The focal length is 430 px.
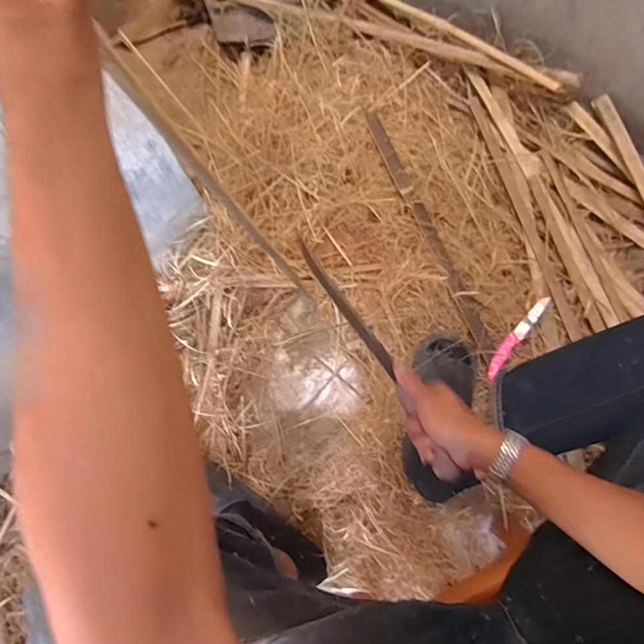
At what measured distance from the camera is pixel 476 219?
842 mm

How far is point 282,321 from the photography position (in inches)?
34.65

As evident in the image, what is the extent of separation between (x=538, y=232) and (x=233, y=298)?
1.968ft

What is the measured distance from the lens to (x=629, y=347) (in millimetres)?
526

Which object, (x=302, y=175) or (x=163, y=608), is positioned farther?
(x=302, y=175)

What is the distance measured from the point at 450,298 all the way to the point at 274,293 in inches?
13.52

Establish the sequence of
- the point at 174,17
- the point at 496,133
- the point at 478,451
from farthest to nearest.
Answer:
the point at 174,17 → the point at 496,133 → the point at 478,451

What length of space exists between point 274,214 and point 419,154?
0.309m

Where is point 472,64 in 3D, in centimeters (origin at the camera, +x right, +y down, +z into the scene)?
(31.0, -52.7, 91.2)

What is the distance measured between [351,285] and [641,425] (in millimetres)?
521

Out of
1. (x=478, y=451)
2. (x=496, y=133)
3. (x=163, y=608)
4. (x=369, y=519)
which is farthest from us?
(x=496, y=133)

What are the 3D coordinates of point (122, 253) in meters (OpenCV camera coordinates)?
(-0.092, -0.031, 0.205)

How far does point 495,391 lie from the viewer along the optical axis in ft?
2.156

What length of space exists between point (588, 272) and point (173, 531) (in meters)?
0.861

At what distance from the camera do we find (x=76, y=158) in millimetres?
191

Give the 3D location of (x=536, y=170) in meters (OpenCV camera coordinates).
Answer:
(0.422, -0.297, 0.859)

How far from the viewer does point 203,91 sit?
3.446 ft

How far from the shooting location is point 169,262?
0.801 meters

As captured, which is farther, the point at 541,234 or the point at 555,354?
the point at 541,234

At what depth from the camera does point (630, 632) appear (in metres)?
0.390

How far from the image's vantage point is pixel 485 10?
2.972 ft

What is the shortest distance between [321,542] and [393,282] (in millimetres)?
495
